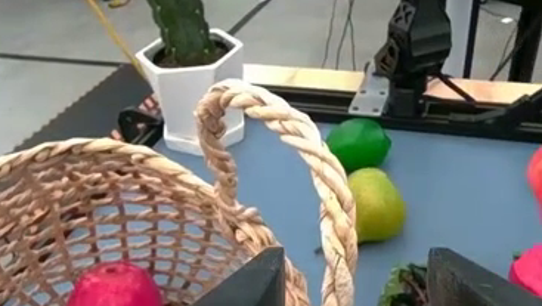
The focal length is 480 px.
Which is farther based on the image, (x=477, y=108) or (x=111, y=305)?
(x=477, y=108)

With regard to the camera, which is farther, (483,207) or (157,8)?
(157,8)

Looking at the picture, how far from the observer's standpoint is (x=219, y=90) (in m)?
0.18

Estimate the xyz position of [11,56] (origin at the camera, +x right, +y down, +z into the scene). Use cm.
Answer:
(-177.5, -65.2, 348.6)

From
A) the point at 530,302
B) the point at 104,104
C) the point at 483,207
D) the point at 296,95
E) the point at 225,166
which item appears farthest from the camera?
the point at 104,104

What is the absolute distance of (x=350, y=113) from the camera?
72.0 cm

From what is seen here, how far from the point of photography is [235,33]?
11.225 ft

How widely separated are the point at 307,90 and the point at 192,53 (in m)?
0.22

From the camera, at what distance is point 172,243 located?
1.445 feet

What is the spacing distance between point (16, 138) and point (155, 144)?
213.1cm

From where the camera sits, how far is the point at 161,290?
472mm

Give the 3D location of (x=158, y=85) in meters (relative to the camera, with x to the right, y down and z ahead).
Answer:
(-0.146, -0.088, 0.653)

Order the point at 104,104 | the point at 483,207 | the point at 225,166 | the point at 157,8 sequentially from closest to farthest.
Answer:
the point at 225,166 → the point at 483,207 → the point at 157,8 → the point at 104,104

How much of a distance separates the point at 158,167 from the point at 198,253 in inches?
6.57

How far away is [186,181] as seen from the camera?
288mm

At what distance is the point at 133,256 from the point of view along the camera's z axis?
455 millimetres

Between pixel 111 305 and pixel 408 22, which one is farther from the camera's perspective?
pixel 408 22

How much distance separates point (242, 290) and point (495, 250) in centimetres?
48.9

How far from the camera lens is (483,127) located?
66.1 centimetres

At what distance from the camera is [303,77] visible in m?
0.87

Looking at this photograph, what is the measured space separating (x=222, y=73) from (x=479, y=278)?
593mm

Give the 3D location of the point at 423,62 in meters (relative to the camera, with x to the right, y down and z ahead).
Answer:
(0.216, -0.127, 0.669)

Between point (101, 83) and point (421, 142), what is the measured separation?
262.1 centimetres
